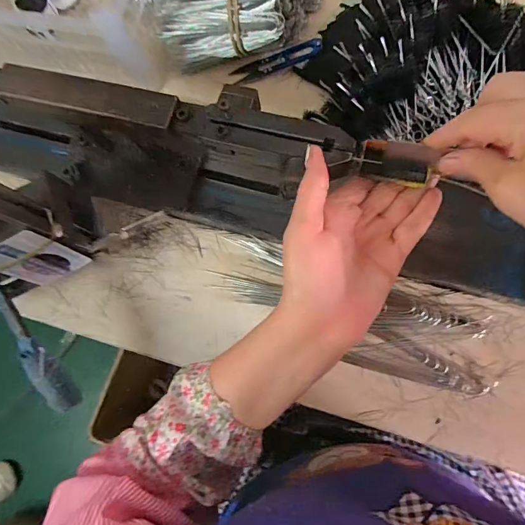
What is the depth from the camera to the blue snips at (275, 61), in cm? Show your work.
Edges: (228, 76), (322, 44)
Real size across the line of sight ~ 12.1 cm
Size in pixels = sqrt((322 - 228)**2 + (76 - 44)**2) = 99 px
Focal length ~ 390 px
Distance = focal length * real size / size in pixels = 390 * 12.1 / 99 = 47.7 cm
